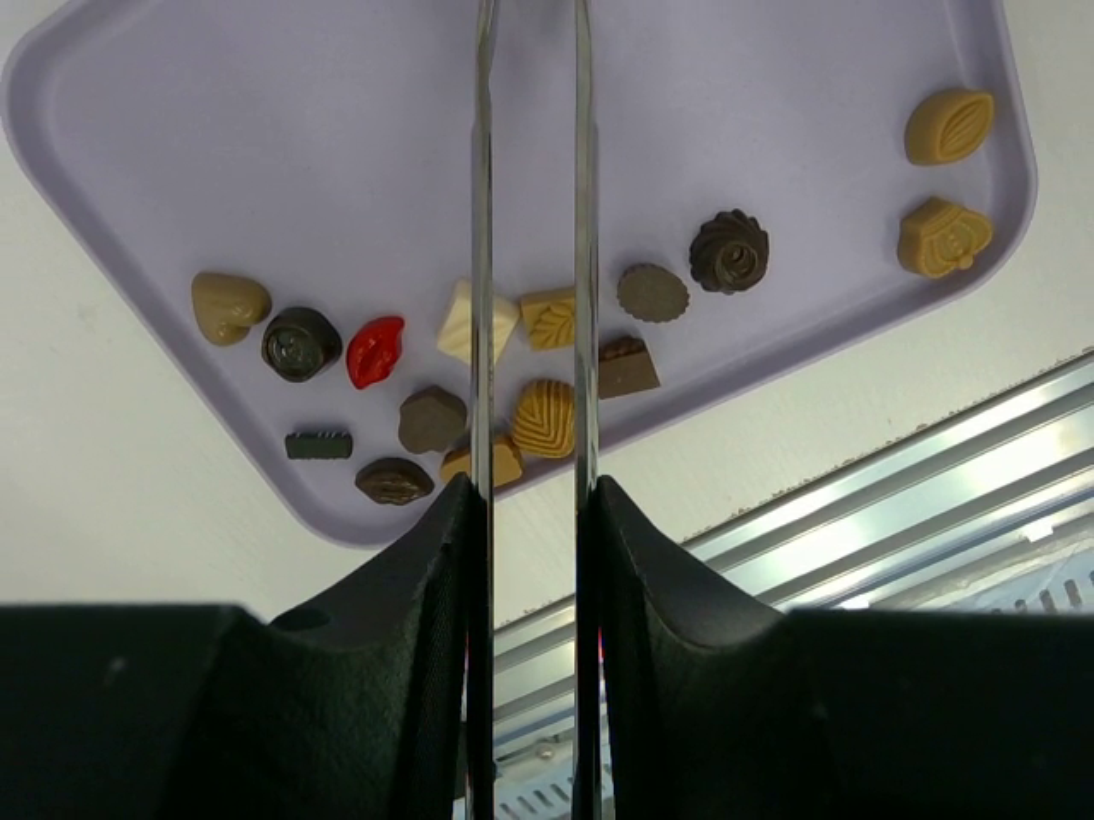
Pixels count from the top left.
Pulling the lilac tray seen at (276,140) to centre it in the picture: is the leading edge its left or right side?
A. right
B. left
A.
Does the part of the lilac tray seen at (276,140) fall inside the right half of the frame?
A. yes
B. no
B.
